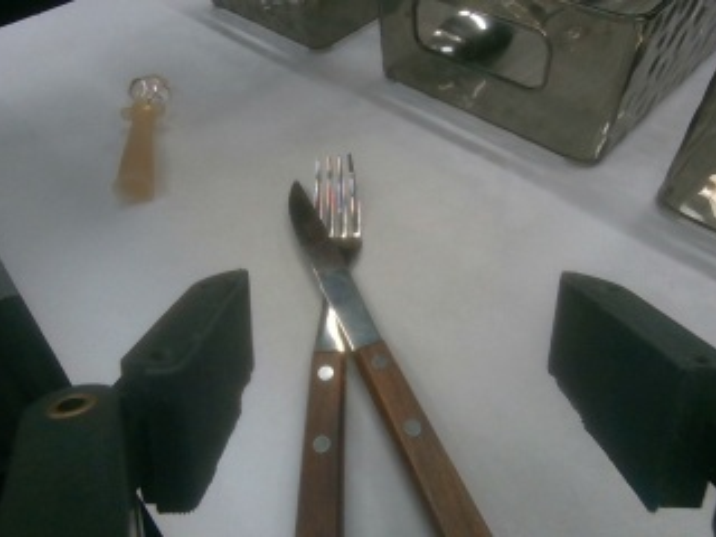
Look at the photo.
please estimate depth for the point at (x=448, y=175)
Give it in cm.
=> Looks like 25.5 centimeters.
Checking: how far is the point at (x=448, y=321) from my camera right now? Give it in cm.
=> Estimated at 20.1 centimeters.
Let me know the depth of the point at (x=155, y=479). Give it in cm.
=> It's roughly 7.0 centimeters from the lens.
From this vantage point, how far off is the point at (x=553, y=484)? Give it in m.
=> Depth: 0.158 meters.
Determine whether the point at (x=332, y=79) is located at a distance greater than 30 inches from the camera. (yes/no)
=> No
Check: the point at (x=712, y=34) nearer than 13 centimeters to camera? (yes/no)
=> No
